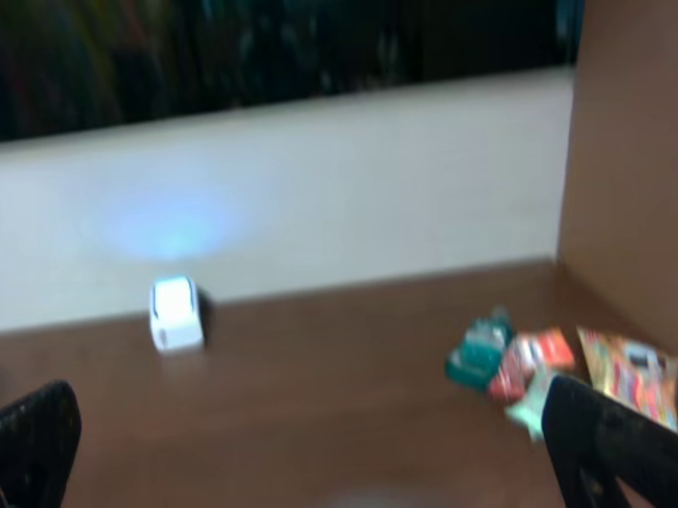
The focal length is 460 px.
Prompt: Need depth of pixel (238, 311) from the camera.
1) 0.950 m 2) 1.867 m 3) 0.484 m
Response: 1) 0.950 m

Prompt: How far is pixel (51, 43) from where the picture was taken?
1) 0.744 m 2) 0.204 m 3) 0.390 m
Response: 1) 0.744 m

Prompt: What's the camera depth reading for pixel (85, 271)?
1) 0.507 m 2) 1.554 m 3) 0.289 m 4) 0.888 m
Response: 4) 0.888 m

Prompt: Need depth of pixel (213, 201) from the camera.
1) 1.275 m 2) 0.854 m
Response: 2) 0.854 m

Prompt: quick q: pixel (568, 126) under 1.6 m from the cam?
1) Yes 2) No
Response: 1) Yes

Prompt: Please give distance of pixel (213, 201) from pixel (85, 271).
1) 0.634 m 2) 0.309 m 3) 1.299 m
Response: 2) 0.309 m

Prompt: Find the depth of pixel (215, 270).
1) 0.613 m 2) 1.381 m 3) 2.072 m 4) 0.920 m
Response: 4) 0.920 m

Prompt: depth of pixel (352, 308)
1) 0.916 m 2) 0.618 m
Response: 1) 0.916 m

